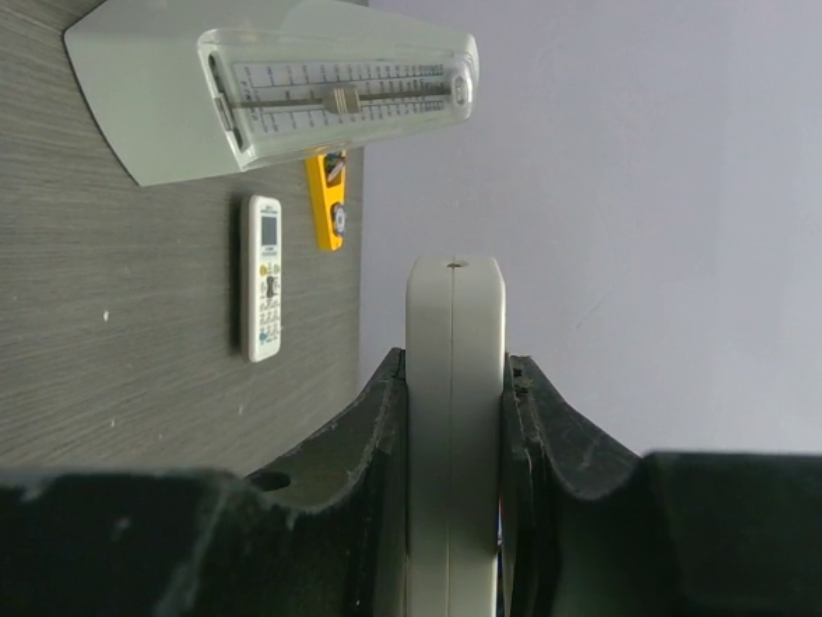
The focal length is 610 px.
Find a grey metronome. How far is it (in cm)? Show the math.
Position in the image: (260, 79)
Endpoints: (79, 88), (465, 33)
Size in the image = √((465 - 79)² + (88 - 33)²) = 390 px
Physical size ≈ 20.2 cm
Distance from the camera = focal length × physical size / size in the image = 610 × 20.2 / 390 = 31.6 cm
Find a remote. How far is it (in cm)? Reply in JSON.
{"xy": [455, 351], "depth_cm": 11.4}
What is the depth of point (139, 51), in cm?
29.7
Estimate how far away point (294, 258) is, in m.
0.603
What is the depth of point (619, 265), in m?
0.856
